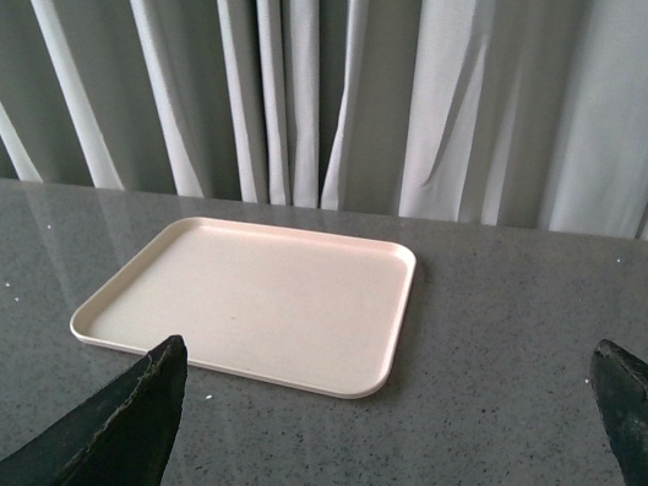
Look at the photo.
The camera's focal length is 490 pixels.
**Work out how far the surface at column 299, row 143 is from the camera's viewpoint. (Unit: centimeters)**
61.4 cm

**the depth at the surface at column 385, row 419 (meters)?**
0.371 m

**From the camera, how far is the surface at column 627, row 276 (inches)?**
20.2 in

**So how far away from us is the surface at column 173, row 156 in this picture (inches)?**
26.7 in

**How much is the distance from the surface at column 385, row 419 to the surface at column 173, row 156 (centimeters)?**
47.2 cm

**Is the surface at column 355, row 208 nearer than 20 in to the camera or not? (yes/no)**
no

